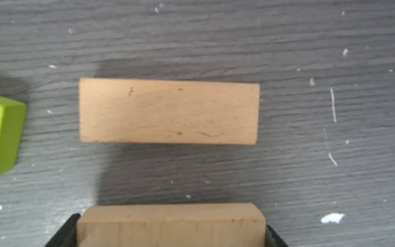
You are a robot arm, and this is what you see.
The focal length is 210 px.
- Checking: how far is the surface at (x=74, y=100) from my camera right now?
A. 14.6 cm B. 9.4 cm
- B. 9.4 cm
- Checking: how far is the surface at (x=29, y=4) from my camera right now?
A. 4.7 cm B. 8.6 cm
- B. 8.6 cm
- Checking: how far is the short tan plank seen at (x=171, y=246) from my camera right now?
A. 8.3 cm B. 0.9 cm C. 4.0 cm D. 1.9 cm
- A. 8.3 cm
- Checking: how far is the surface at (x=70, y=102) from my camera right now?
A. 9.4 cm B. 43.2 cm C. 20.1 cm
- A. 9.4 cm
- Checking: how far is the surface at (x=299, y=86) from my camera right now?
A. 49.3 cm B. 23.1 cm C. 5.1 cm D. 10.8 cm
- D. 10.8 cm
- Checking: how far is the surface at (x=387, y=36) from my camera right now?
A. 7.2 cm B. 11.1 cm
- B. 11.1 cm
